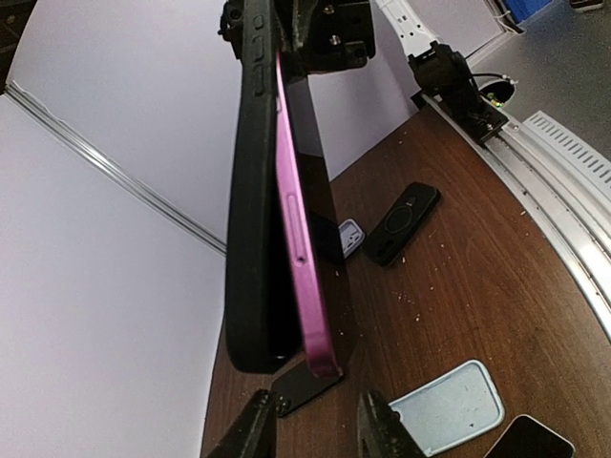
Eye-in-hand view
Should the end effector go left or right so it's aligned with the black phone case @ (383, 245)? Right
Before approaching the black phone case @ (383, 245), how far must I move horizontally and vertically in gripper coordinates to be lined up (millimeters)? Right by 102 millimeters, down by 125 millimeters
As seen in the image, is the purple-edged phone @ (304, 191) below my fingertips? No
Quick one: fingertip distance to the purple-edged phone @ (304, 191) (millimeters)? Roughly 66 millimeters
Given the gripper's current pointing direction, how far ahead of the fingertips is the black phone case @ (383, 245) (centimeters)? Roughly 38.0 centimeters
